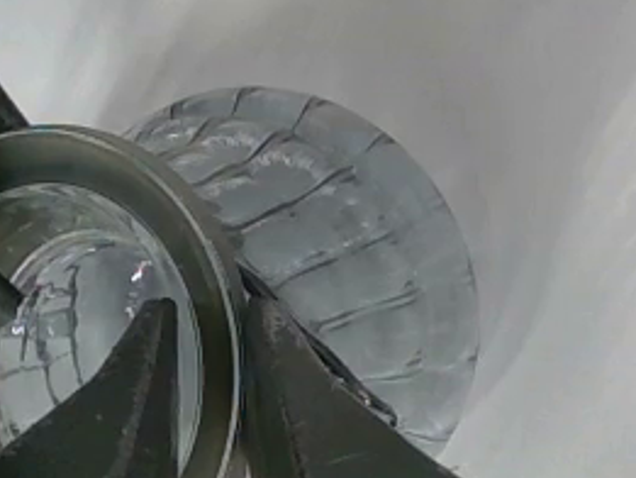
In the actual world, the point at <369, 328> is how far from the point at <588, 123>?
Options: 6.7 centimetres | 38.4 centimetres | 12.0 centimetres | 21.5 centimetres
6.7 centimetres
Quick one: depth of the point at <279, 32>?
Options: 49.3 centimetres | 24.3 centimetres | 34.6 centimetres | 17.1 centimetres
24.3 centimetres
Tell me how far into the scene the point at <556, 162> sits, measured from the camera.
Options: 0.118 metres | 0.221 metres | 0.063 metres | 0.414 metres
0.221 metres
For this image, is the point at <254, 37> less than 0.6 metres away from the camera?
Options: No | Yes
Yes
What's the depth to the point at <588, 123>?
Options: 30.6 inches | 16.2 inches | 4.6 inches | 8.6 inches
8.6 inches
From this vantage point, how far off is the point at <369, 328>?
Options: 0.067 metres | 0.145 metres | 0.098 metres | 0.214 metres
0.214 metres
